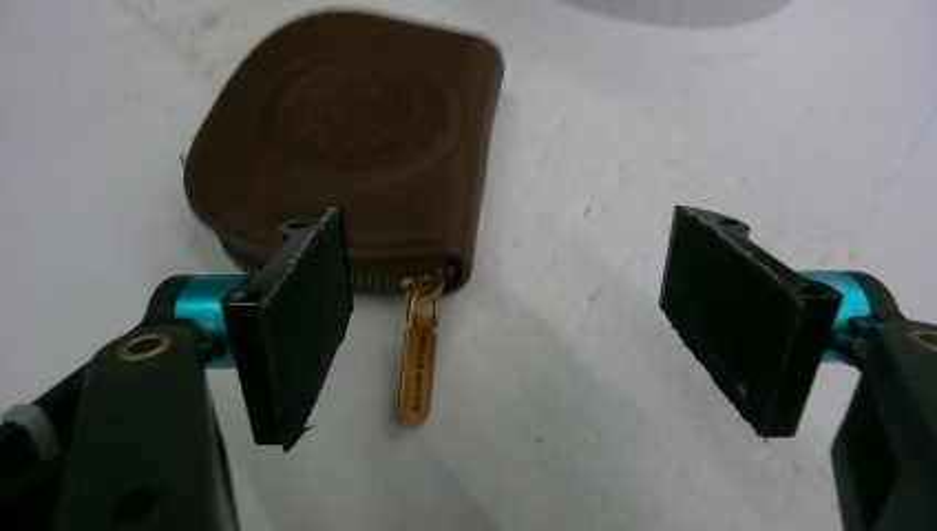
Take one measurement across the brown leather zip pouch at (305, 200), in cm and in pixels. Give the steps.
Physical size ≈ 7.8 cm
Edges: (185, 176), (475, 236)
Size in the image = √((475 - 185)² + (236 - 176)²) = 296 px
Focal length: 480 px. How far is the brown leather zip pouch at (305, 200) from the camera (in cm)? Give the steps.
Depth = focal length · physical size / size in the image = 480 · 7.8 / 296 = 12.6 cm
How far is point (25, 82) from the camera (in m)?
0.19
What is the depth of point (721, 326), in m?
0.09
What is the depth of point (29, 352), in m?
0.13
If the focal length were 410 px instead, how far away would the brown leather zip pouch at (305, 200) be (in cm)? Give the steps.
Depth = focal length · physical size / size in the image = 410 · 7.8 / 296 = 10.8 cm
